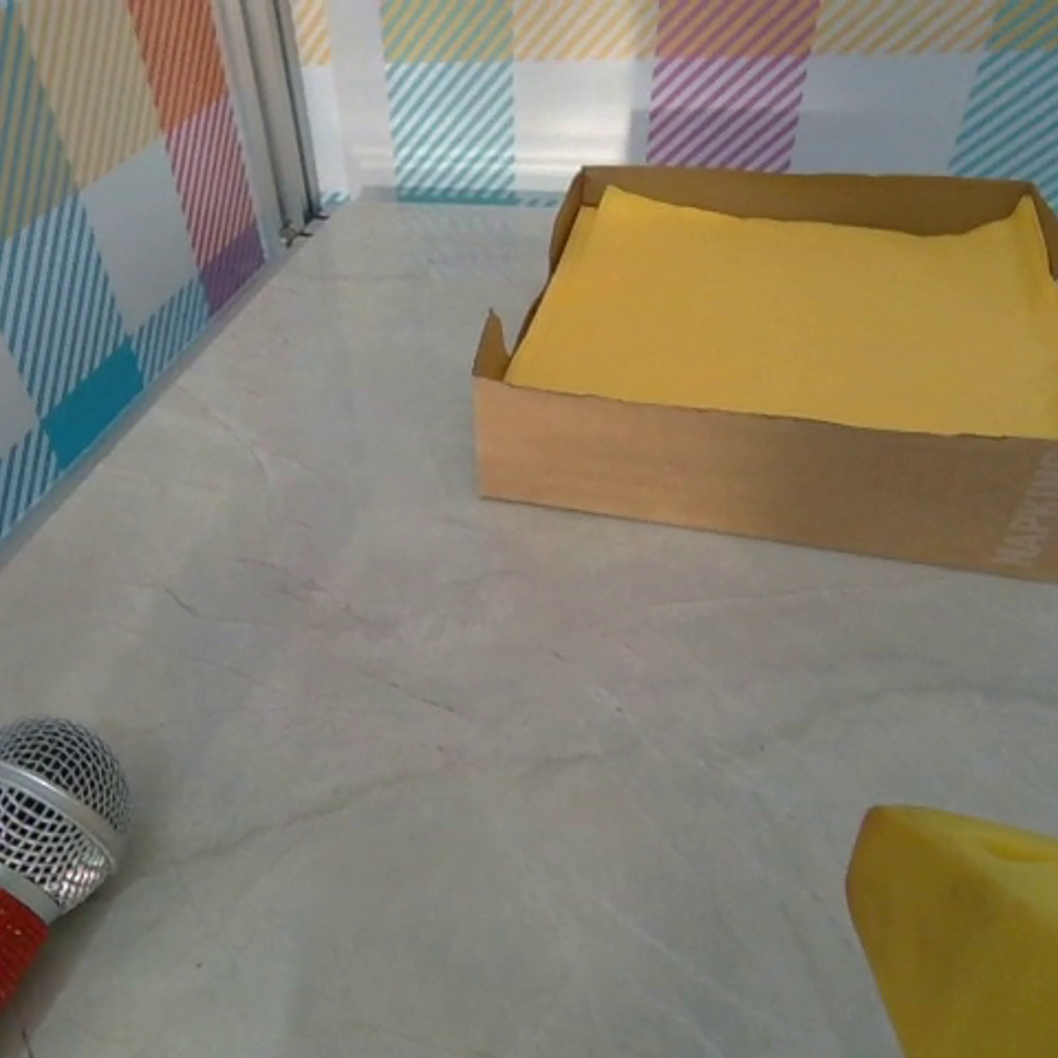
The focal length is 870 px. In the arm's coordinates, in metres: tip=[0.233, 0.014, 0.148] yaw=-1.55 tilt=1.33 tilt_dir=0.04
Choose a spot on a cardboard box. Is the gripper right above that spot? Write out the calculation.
Cardboard box: at (995, 505)
Where the gripper would land: below the image
Error right in the image ≈ 0.181 m
Error up in the image ≈ 0.166 m
Image right, in the arm's axes = (cos(yaw), sin(yaw)) = (cos(-1.55), sin(-1.55)) = (0.021, -1.000)
Image up, in the arm's axes = (-sin(yaw), cos(yaw)) = (1.000, 0.021)
Move = error right * image right + error up * image up = 0.181 * (0.021, -1.000) + 0.166 * (1.000, 0.021) = (0.170, -0.178) m
Target = tip + move = (0.233, 0.014) + (0.170, -0.178) = (0.403, -0.164) m
Length of the move = sqrt(0.170^2 + (-0.178)^2) = 0.246 m
Lined up (within 0.02 m)? 0.246 >= 0.02, so no
